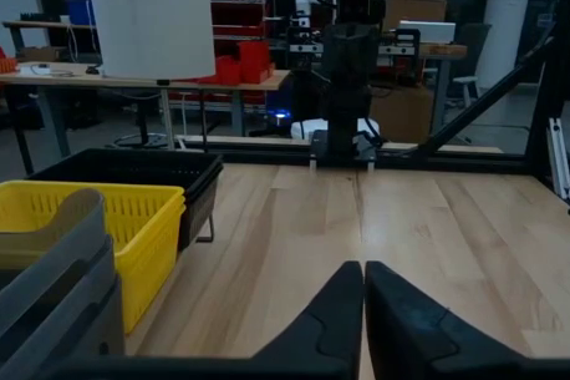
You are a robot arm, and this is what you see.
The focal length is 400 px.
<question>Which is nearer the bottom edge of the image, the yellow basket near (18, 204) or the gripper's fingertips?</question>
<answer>The gripper's fingertips.</answer>
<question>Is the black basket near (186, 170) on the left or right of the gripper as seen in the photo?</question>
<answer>Left.</answer>
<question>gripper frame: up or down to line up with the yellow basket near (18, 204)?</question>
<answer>Down.</answer>
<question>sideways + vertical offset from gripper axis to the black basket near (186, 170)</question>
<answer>17.6 centimeters left, 5.4 centimeters down.</answer>
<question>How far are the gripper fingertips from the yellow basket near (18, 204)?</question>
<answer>36.0 centimeters.</answer>
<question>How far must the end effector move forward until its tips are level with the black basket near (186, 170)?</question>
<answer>34.5 centimeters.</answer>
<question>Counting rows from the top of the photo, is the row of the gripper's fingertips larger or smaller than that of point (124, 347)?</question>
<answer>Smaller.</answer>
